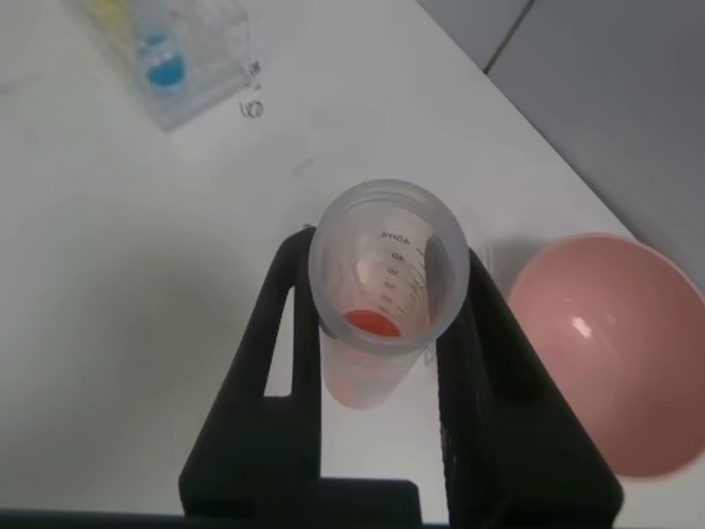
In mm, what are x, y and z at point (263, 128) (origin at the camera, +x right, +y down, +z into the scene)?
(-72, -109, 382)

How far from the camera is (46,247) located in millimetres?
324

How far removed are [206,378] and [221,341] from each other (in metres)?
0.026

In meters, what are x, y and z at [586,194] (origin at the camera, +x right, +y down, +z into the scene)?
(0.201, -0.060, 0.417)

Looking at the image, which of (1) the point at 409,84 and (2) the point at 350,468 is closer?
(2) the point at 350,468

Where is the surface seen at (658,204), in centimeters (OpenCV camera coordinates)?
(23.7, -4.6, 37.6)

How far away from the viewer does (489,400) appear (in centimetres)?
8.1

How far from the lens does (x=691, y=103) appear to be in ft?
1.027

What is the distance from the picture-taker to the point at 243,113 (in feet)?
1.258

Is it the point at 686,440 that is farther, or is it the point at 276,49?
the point at 276,49

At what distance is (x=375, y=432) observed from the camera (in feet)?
1.066

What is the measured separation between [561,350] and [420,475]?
13.6cm

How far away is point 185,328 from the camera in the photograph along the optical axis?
32.5 cm

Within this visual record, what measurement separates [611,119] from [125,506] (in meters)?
0.429

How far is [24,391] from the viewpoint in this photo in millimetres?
295

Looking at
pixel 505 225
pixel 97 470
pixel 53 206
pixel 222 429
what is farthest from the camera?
pixel 505 225

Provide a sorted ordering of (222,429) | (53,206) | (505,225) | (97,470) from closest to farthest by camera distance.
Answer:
(222,429)
(97,470)
(53,206)
(505,225)

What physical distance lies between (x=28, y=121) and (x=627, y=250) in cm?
44.1

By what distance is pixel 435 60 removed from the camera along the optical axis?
43.2 centimetres

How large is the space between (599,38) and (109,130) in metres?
0.362

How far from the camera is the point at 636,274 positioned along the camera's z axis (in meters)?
0.332

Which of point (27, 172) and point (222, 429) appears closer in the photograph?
point (222, 429)

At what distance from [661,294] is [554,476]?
12.59 inches
